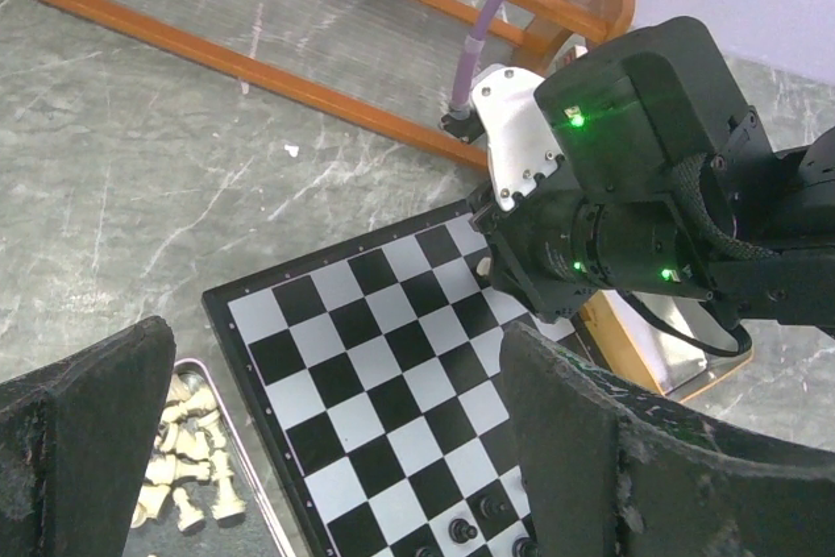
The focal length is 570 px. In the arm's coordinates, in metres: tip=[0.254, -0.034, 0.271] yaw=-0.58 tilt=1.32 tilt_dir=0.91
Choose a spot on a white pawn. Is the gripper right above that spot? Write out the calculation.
White pawn: pixel (190, 515)
Where the gripper would land: (235, 439)
Offset right in the image: about -0.023 m
Offset up in the image: about -0.046 m
Image right, in the arm's axes = (cos(yaw), sin(yaw)) = (cos(-0.58), sin(-0.58)) = (0.836, -0.548)
Image up, in the arm's axes = (-sin(yaw), cos(yaw)) = (0.548, 0.836)
Move = offset right * image right + offset up * image up = -0.023 * (0.836, -0.548) + (-0.046) * (0.548, 0.836) = (-0.044, -0.026) m
New position = tip + move = (0.254, -0.034) + (-0.044, -0.026) = (0.210, -0.060) m
Distance to move = sqrt((-0.044)^2 + (-0.026)^2) = 0.051 m
Lined up (within 0.02 m)? 0.051 >= 0.02, so no
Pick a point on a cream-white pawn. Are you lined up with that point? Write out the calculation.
Cream-white pawn: pixel (229, 504)
Where the gripper would land: (235, 439)
Offset right in the image: about 0.000 m
Offset up in the image: about -0.040 m
Image right, in the arm's axes = (cos(yaw), sin(yaw)) = (cos(-0.58), sin(-0.58)) = (0.836, -0.548)
Image up, in the arm's axes = (-sin(yaw), cos(yaw)) = (0.548, 0.836)
Move = offset right * image right + offset up * image up = 0.000 * (0.836, -0.548) + (-0.040) * (0.548, 0.836) = (-0.022, -0.033) m
New position = tip + move = (0.254, -0.034) + (-0.022, -0.033) = (0.232, -0.067) m
Distance to move = sqrt((-0.022)^2 + (-0.033)^2) = 0.040 m
Lined up (within 0.02 m)? 0.040 >= 0.02, so no
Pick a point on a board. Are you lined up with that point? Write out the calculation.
Board: pixel (361, 329)
Where the gripper would land: (235, 439)
Offset right in the image: about 0.084 m
Offset up in the image: about 0.080 m
Image right, in the arm's axes = (cos(yaw), sin(yaw)) = (cos(-0.58), sin(-0.58)) = (0.836, -0.548)
Image up, in the arm's axes = (-sin(yaw), cos(yaw)) = (0.548, 0.836)
Move = offset right * image right + offset up * image up = 0.084 * (0.836, -0.548) + 0.080 * (0.548, 0.836) = (0.114, 0.021) m
New position = tip + move = (0.254, -0.034) + (0.114, 0.021) = (0.368, -0.013) m
Distance to move = sqrt(0.114^2 + 0.021^2) = 0.116 m
Lined up (within 0.02 m)? 0.116 >= 0.02, so no
